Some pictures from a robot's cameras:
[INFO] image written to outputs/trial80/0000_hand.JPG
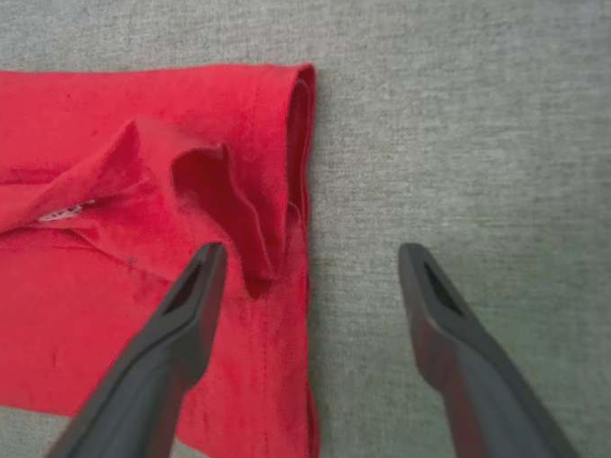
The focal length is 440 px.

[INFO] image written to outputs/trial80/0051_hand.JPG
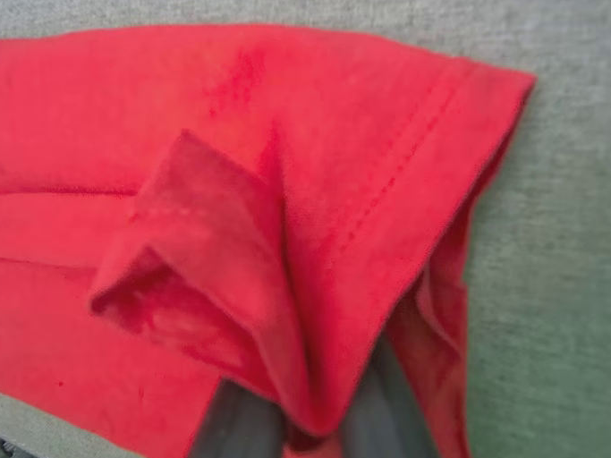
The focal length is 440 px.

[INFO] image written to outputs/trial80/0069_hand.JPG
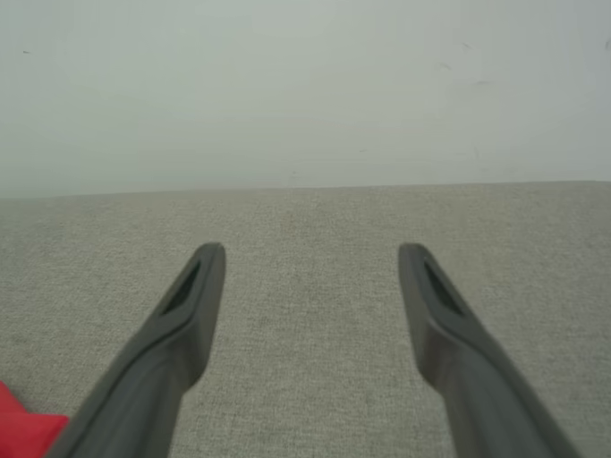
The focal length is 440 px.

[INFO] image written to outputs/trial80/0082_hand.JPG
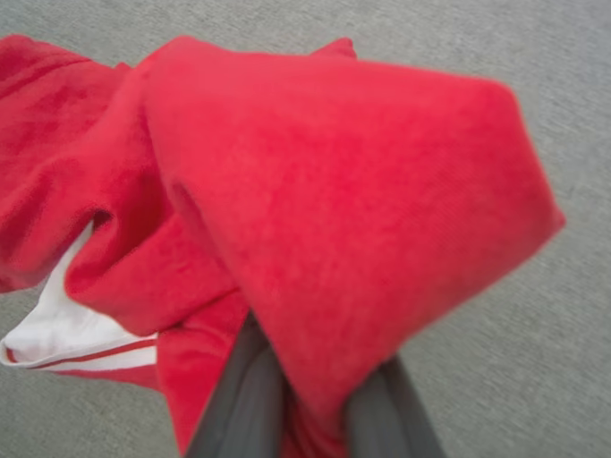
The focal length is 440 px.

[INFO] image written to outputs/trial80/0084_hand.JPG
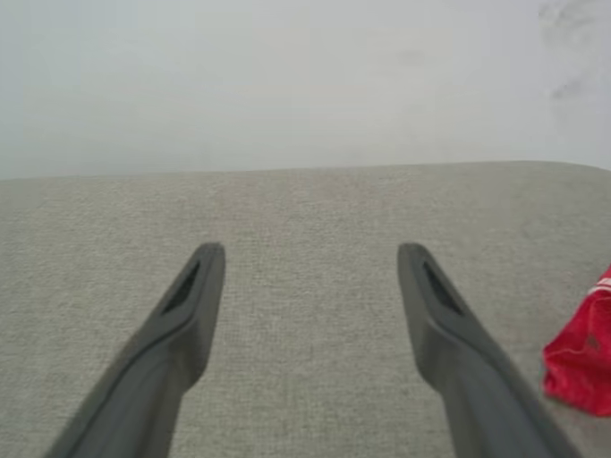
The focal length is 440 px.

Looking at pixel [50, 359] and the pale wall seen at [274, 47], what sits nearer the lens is pixel [50, 359].
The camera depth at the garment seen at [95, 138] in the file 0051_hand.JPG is 0.136 metres.
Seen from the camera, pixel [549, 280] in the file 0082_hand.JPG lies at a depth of 0.214 metres.
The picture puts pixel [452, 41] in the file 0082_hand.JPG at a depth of 0.268 metres.
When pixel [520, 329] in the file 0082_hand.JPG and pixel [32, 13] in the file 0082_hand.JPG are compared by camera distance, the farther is pixel [32, 13] in the file 0082_hand.JPG.
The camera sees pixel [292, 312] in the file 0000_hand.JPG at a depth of 0.136 metres.
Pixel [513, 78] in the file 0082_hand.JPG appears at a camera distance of 0.258 metres.
